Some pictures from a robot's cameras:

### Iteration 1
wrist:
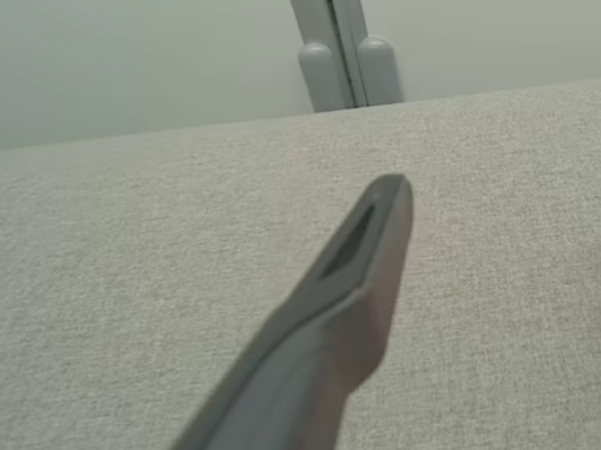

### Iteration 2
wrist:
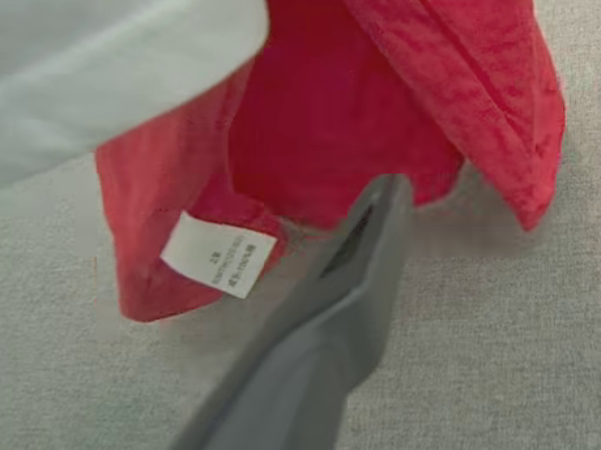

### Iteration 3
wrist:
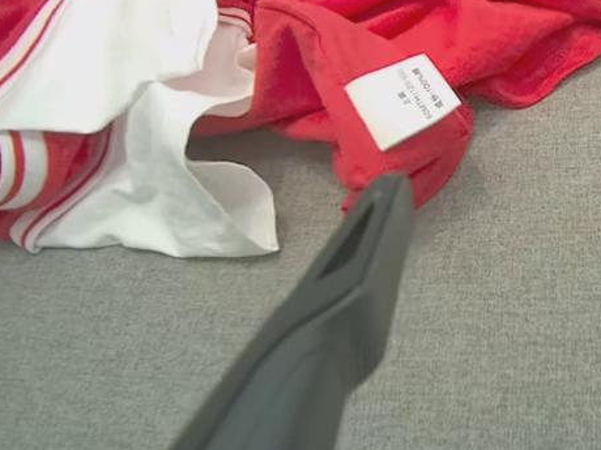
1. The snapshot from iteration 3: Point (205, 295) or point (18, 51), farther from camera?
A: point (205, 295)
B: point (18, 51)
B: point (18, 51)
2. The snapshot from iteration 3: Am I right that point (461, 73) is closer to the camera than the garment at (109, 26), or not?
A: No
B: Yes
B: Yes
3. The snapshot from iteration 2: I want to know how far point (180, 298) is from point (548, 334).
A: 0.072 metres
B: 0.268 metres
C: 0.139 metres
C: 0.139 metres
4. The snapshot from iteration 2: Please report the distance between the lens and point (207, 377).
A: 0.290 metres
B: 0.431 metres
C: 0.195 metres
A: 0.290 metres
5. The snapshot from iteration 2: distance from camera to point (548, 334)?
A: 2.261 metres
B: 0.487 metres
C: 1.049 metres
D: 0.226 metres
D: 0.226 metres
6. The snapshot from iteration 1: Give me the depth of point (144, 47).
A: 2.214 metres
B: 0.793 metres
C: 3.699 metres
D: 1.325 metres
B: 0.793 metres
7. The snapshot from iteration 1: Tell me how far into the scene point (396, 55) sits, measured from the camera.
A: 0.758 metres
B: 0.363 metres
A: 0.758 metres
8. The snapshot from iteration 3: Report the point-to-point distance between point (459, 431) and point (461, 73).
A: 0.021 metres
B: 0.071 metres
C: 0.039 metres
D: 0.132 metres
D: 0.132 metres
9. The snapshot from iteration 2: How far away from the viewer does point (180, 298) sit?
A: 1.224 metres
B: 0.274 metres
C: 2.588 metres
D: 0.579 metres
B: 0.274 metres
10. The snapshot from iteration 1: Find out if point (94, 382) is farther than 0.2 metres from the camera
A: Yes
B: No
A: Yes
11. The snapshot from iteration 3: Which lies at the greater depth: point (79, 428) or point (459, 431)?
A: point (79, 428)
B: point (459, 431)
A: point (79, 428)
